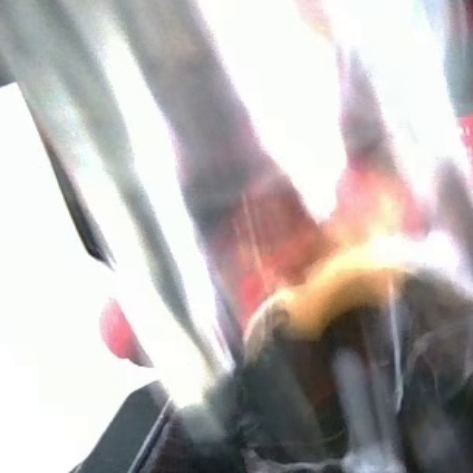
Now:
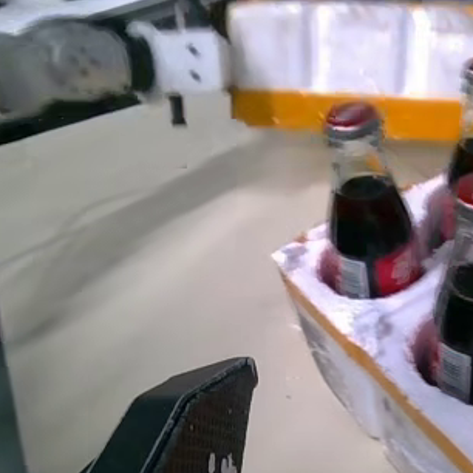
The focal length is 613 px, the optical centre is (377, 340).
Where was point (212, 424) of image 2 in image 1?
on the gripper
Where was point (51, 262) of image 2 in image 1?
out of view
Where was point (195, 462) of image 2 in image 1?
on the gripper
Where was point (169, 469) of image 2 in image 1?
on the gripper
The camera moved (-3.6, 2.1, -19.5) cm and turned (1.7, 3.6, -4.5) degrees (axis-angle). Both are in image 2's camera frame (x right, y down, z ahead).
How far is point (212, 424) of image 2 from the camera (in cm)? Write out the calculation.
Match in image 1: it moves with the camera, so can't triangulate
Estimated depth: about 8.0 cm
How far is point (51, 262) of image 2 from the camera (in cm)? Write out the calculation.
Match in image 1: out of view, so can't triangulate
Estimated depth: about 53.5 cm
